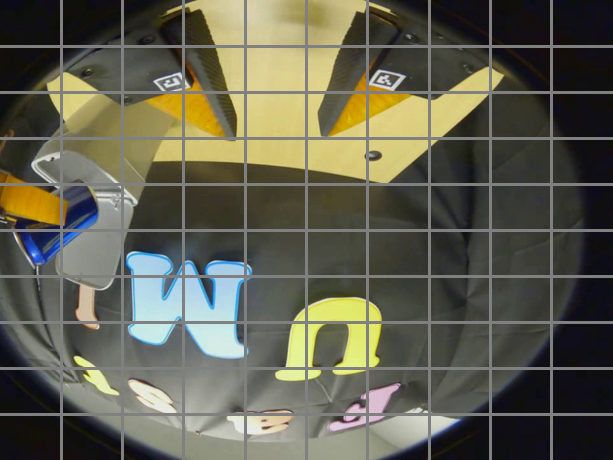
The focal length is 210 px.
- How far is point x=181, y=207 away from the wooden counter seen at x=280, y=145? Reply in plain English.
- It comes to 37.5 centimeters.
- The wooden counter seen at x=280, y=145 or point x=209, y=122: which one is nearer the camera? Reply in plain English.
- Closer: point x=209, y=122
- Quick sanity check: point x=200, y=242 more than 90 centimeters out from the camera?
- No
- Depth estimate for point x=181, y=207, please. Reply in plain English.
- Roughly 55.0 centimeters.
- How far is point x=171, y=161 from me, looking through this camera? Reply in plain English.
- Depth: 58.4 centimeters.
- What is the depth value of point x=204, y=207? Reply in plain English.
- 56.4 centimeters or so.
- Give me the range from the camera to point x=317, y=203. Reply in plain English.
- That's 64.0 centimeters.
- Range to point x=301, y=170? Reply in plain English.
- The depth is 66.6 centimeters.
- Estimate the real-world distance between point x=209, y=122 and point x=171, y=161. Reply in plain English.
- Roughly 67.4 centimeters in a straight line.
